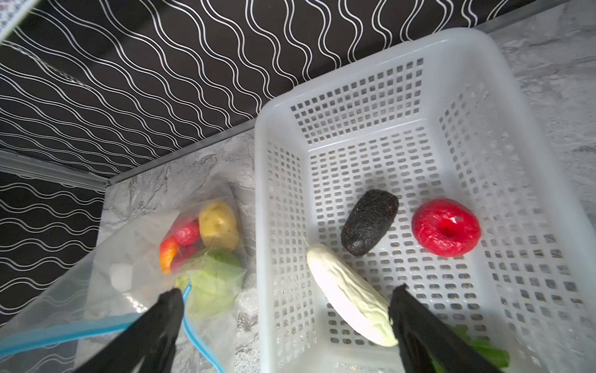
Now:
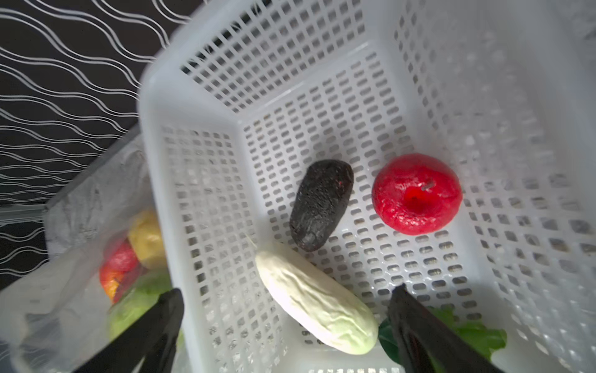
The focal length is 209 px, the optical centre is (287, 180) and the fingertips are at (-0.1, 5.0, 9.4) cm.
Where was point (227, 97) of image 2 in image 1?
[309, 131]
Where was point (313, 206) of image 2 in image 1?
[367, 219]
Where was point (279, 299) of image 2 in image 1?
[325, 287]
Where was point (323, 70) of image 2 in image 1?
[382, 130]
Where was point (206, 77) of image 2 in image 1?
[303, 115]
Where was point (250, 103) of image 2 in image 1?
[322, 139]
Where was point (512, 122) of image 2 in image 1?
[520, 195]
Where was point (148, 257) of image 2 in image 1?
[210, 235]
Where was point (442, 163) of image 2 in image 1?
[468, 209]
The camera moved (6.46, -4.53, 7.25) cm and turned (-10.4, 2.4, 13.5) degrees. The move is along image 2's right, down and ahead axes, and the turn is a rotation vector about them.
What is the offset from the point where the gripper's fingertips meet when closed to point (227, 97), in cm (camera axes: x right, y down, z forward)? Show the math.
In image 1: (309, 131)
Lens distortion: small
Without the rotation = (309, 131) rotated by (10.4, -2.4, -13.5) degrees = (284, 86)
Parallax in x = 284 - 227 = 57 px
Pixels from centre = 284 - 287 = -3 px
Depth = (focal length * move right - pixels from centre * move ahead) / parallax = (209 * 6.46 - (-3) * 7.25) / 57 = (1350.14 - (-21.75)) / 57 = 1371.89 / 57 = 24.1 cm
Right of the camera ≈ -6.9 cm
Down from the camera ≈ -9.0 cm
Offset = (right, down, depth) - fingertips = (-6.9, -9.0, 24.1) - (-0.1, 5.0, 9.4) = (-6.8, -14.0, 14.7) cm
Between the fingers? no
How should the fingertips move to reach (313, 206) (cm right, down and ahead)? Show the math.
In image 1: (367, 219)
Lens distortion: small
Without the rotation = (367, 219) rotated by (10.4, -2.4, -13.5) degrees = (359, 163)
Parallax in x = 359 - 313 = 46 px
Pixels from centre = 359 - 287 = 72 px
Depth = (focal length * move right - pixels from centre * move ahead) / parallax = (209 * 6.46 - 72 * 7.25) / 46 = (1350.14 - 522) / 46 = 828.14 / 46 = 18.0 cm
Right of the camera = (x - centre x) * depth / focal length = (313 - 287) * 18.0 / 209 = 2.2 cm
Down from the camera = (y - centre y) * depth / focal length = (206 - 180) * 18.0 / 209 = 2.2 cm
Offset = (right, down, depth) - fingertips = (2.2, 2.2, 18.0) - (-0.1, 5.0, 9.4) = (2.3, -2.8, 8.6) cm
Between the fingers? no
